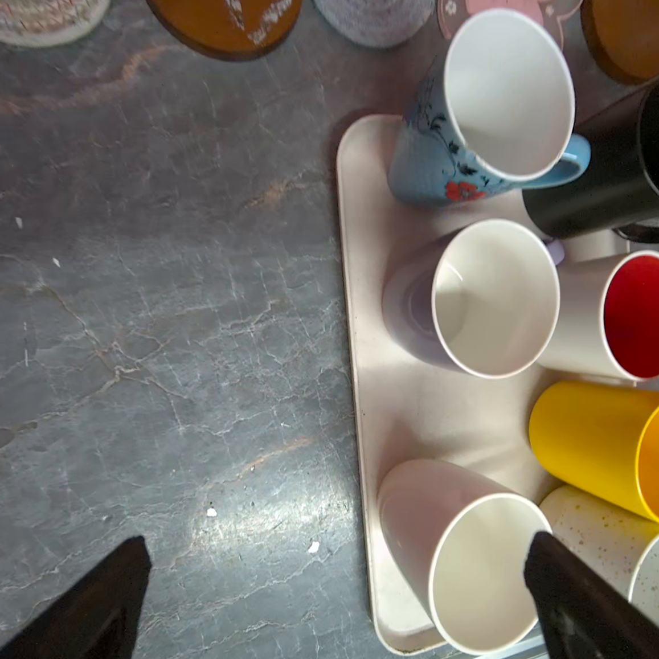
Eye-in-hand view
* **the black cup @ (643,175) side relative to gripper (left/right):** Right
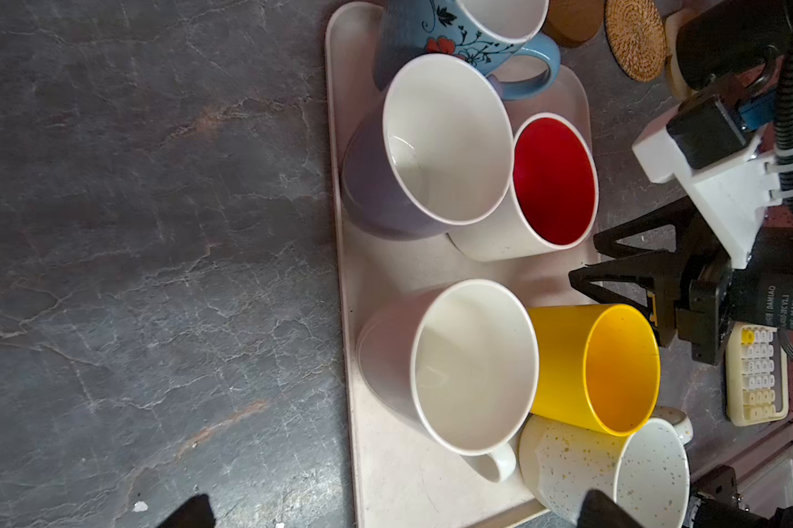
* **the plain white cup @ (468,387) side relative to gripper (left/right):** Right
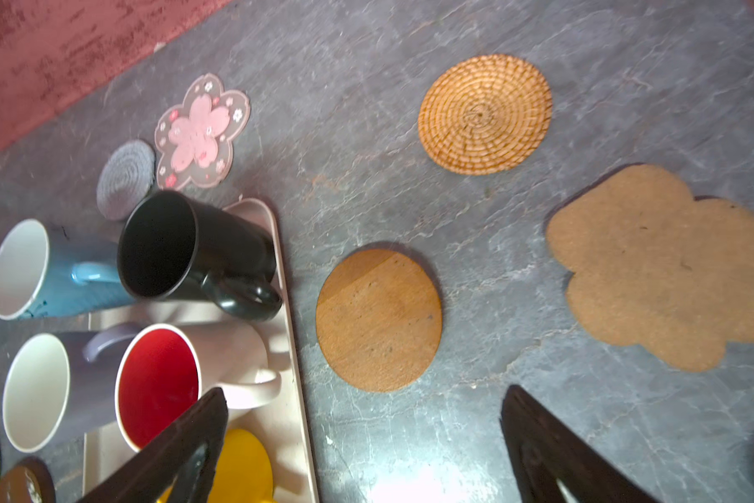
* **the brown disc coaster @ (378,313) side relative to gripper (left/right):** Right
